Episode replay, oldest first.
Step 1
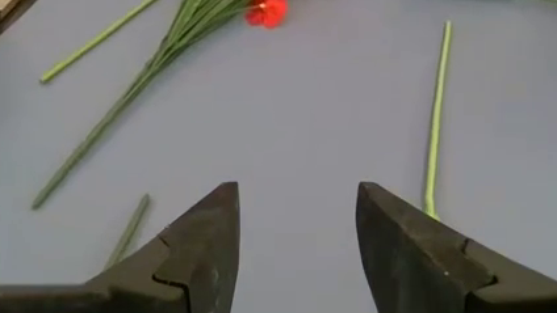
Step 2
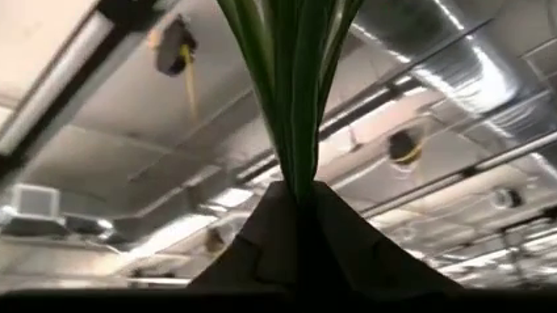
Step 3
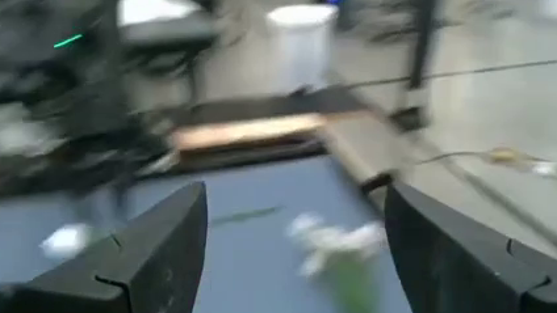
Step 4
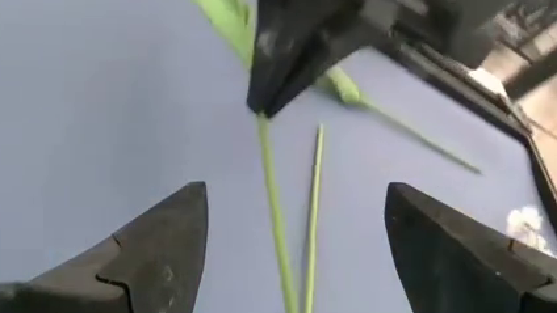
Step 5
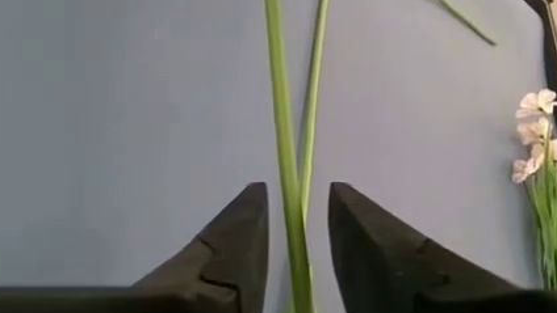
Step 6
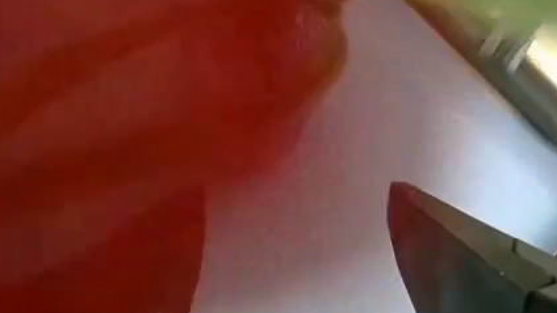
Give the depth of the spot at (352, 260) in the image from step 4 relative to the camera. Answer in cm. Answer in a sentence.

Relative to the camera, the spot at (352, 260) in the image from step 4 sits at a depth of 32.8 centimetres.

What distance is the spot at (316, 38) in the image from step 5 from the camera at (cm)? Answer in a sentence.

Along the camera's viewing axis, the spot at (316, 38) in the image from step 5 is 26.3 centimetres out.

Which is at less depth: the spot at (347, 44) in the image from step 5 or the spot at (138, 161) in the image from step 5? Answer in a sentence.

For the spot at (347, 44) in the image from step 5 versus the spot at (138, 161) in the image from step 5, closer to the camera is the spot at (138, 161) in the image from step 5.

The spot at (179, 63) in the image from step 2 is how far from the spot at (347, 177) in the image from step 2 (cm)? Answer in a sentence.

Between the spot at (347, 177) in the image from step 2 and the spot at (179, 63) in the image from step 2, the distance is 194.9 centimetres.

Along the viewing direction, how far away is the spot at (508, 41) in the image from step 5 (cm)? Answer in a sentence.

The camera sees the spot at (508, 41) in the image from step 5 at a depth of 47.8 centimetres.

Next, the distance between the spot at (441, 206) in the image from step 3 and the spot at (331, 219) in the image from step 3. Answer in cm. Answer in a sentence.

The distance from the spot at (441, 206) in the image from step 3 to the spot at (331, 219) in the image from step 3 is 56.4 centimetres.

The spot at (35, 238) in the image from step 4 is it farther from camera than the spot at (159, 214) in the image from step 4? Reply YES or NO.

YES

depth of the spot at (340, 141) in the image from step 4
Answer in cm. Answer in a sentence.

The spot at (340, 141) in the image from step 4 is at a depth of 40.1 centimetres.

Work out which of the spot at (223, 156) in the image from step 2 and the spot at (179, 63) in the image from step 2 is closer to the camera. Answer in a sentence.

Of the spot at (223, 156) in the image from step 2 and the spot at (179, 63) in the image from step 2, the camera is closer to the spot at (179, 63) in the image from step 2.

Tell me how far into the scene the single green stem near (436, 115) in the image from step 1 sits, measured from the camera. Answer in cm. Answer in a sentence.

Relative to the camera, the single green stem near (436, 115) in the image from step 1 sits at a depth of 31.6 centimetres.

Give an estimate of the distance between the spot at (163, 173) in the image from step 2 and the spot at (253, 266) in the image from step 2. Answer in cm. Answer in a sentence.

The segment joining the spot at (163, 173) in the image from step 2 and the spot at (253, 266) in the image from step 2 has a length of 394.0 centimetres.

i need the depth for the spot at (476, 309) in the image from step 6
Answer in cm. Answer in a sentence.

The distance from the camera to the spot at (476, 309) in the image from step 6 is 7.2 centimetres.

